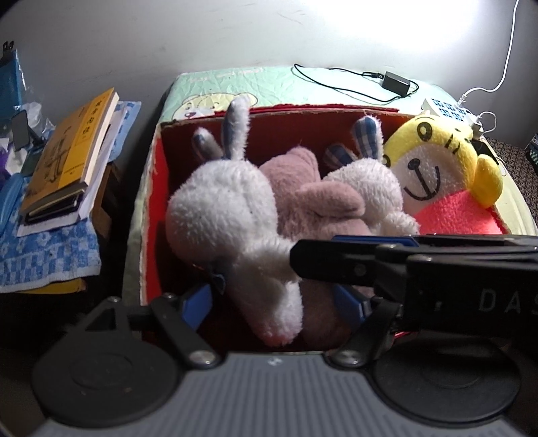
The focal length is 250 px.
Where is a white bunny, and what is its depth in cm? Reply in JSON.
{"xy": [221, 216], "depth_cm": 12.9}
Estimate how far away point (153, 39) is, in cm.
38.6
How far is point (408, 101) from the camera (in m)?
0.492
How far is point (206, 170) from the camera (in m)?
0.144
